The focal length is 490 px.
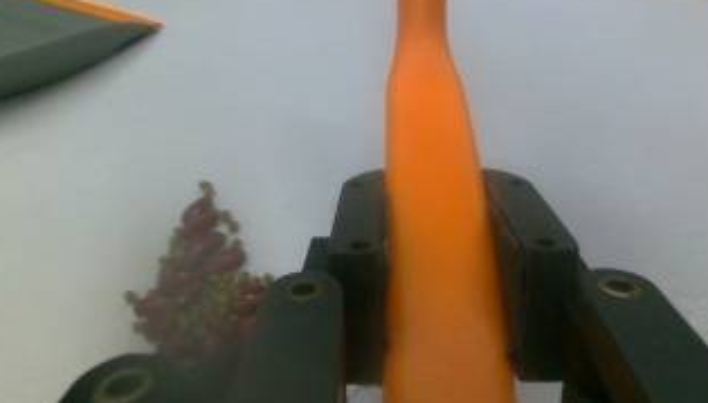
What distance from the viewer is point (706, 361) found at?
2.05 inches

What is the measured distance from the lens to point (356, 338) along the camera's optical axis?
7.9 centimetres

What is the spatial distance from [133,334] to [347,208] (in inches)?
4.83

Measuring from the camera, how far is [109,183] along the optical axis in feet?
0.757

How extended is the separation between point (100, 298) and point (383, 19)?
0.717 feet

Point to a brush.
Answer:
(432,115)

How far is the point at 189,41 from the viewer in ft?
1.008

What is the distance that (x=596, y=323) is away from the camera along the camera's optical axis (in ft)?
0.203

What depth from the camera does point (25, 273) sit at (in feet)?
0.664

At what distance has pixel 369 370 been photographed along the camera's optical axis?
80mm

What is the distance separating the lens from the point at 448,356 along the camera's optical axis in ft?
0.250

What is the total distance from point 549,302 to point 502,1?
278 mm

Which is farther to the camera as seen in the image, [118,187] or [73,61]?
[73,61]

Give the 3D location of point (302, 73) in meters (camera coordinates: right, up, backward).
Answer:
(-0.028, 0.072, -0.273)

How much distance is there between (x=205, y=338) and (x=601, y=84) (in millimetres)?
217

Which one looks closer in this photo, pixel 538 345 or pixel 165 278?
pixel 538 345

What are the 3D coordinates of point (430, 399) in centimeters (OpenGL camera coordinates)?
(1.2, -2.9, -7.3)

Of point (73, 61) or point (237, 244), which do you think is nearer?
point (237, 244)
